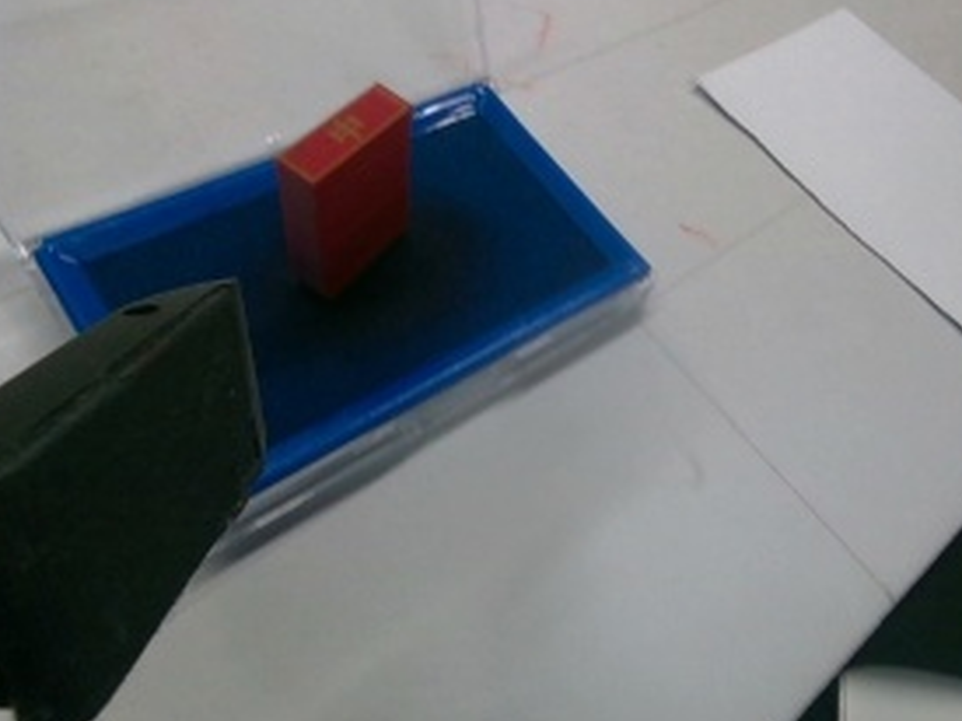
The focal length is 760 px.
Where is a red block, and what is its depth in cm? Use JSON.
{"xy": [348, 169], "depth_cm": 16.3}
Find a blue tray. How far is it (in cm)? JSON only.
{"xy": [512, 260], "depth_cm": 20.8}
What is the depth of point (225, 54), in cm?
24.0
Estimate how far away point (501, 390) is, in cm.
20.4
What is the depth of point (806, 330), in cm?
23.7
